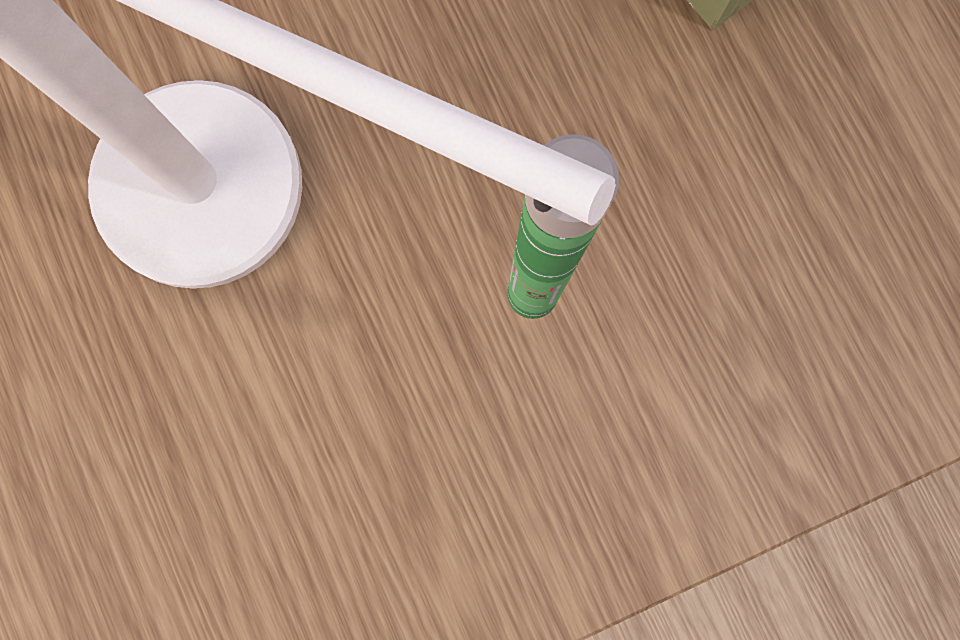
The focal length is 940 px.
From where the picture was taken, the surface at 601,158 is about 147 millimeters away.
A straight line from the surface at 10,226 to the surface at 539,456 would be 290 millimeters long.
Measured from the camera, the surface at 181,207 is 462 millimeters away.
